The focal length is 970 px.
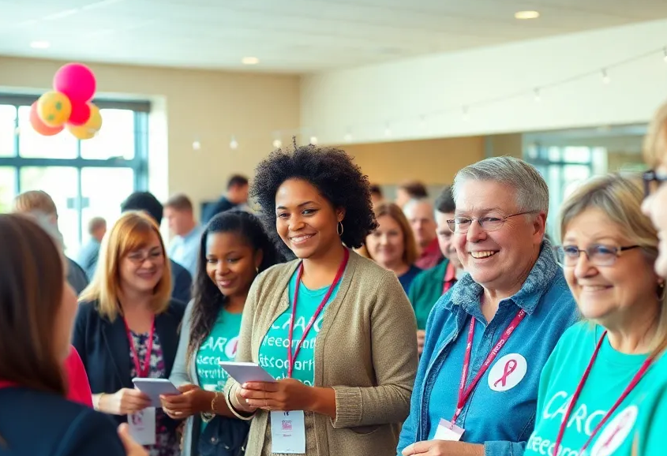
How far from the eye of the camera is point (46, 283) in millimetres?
1317

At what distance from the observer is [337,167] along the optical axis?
2.83 meters

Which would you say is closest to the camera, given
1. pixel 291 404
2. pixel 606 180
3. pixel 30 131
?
pixel 606 180

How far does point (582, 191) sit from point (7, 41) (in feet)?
24.1

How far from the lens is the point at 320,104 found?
1084cm

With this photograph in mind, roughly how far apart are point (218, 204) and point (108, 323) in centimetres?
416

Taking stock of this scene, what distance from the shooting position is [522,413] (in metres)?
2.00

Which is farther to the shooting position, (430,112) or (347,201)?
(430,112)

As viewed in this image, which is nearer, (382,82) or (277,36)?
(277,36)

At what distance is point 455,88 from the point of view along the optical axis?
30.6 feet

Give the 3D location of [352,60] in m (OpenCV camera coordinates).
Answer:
(0.19, -1.67, 9.75)

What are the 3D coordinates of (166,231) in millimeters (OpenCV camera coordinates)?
(-1769, 38, 10224)

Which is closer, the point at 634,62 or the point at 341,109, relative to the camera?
the point at 634,62

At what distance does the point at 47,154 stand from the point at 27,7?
320 centimetres

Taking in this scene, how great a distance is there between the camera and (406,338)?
2626 millimetres

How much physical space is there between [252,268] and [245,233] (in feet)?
0.41

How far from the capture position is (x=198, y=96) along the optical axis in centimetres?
1031

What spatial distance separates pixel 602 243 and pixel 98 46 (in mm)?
7510

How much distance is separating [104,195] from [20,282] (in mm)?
9083

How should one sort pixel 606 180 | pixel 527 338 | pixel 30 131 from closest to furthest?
pixel 606 180, pixel 527 338, pixel 30 131

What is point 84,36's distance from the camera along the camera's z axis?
316 inches

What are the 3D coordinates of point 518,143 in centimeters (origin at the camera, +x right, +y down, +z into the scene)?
(231, -105, 1219)

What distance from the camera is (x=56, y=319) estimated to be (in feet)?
4.37
